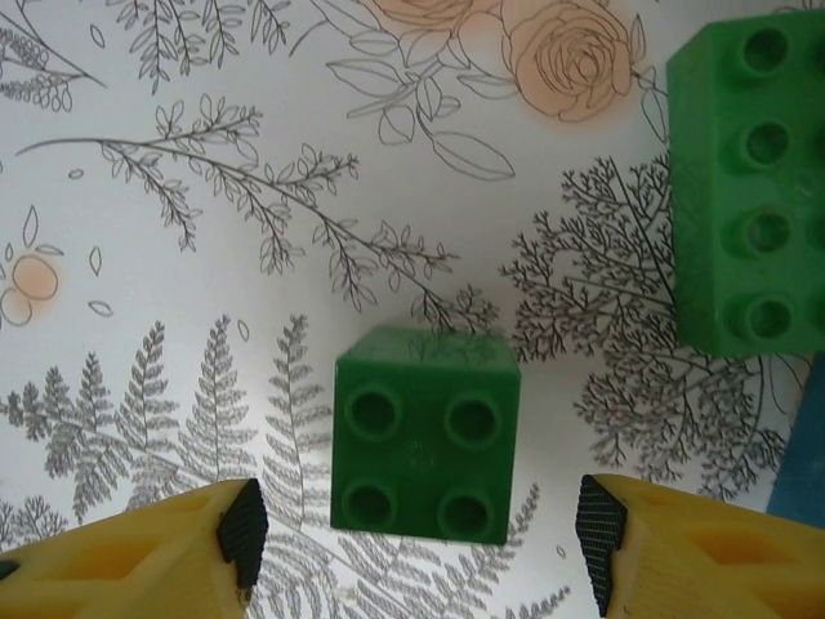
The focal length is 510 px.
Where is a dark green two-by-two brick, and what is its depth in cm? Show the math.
Location: (426, 439)
Edge pixels: (332, 426), (515, 442)
Size in pixels = sqrt((515 - 332)^2 + (442 - 426)^2) = 184 px
Actual size: about 3.0 cm
Depth = focal length * actual size / size in pixels = 510 * 3.0 / 184 = 8.3 cm
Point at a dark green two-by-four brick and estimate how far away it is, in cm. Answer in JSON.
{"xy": [756, 194], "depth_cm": 9.4}
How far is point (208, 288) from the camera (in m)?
0.126
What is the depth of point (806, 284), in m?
0.094
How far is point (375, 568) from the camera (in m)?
0.131
